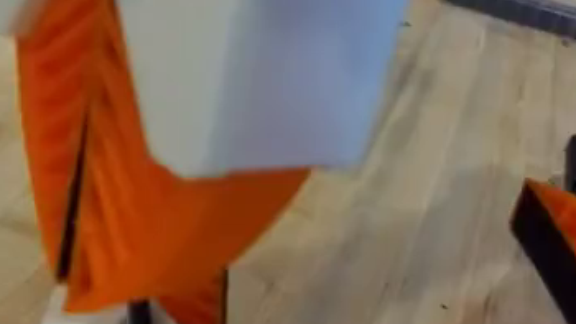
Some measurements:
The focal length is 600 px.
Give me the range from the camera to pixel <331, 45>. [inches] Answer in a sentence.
Pixel <331, 45> sits about 3.7 inches away.
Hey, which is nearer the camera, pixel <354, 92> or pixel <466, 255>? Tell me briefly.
Pixel <354, 92>, by the look of it.
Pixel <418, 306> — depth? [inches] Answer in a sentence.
I'd say 14.8 inches.
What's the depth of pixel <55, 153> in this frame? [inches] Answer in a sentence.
It's 5.8 inches away.
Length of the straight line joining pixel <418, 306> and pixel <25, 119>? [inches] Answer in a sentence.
My estimate is 11.2 inches.
